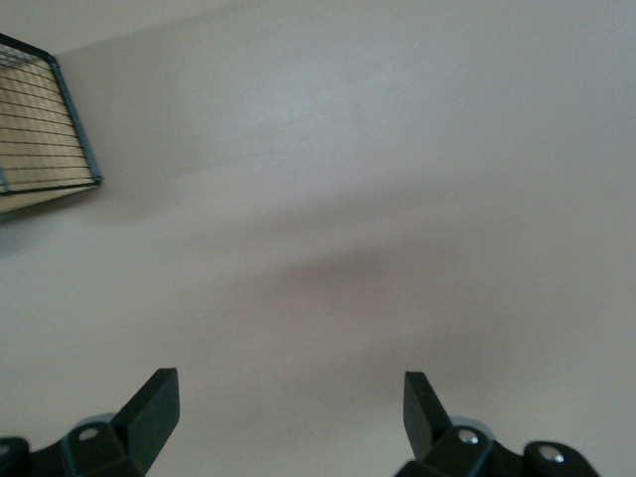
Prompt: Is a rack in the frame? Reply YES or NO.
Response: YES.

